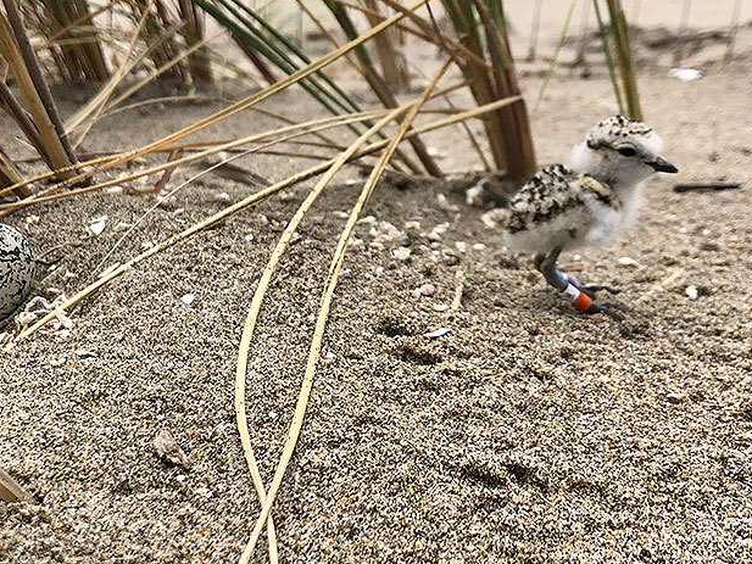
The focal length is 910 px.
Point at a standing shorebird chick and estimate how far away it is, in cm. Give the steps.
Position in the image: (584, 204)
Opposite edges: (542, 274), (638, 123)
Size in pixels = sqrt((638 - 542)**2 + (274 - 123)**2) = 179 px
Real size ~ 5.3 cm
Distance = focal length * real size / size in pixels = 910 * 5.3 / 179 = 26.9 cm
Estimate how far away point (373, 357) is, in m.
0.226
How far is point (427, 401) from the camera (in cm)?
21.4
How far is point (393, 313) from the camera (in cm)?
24.3
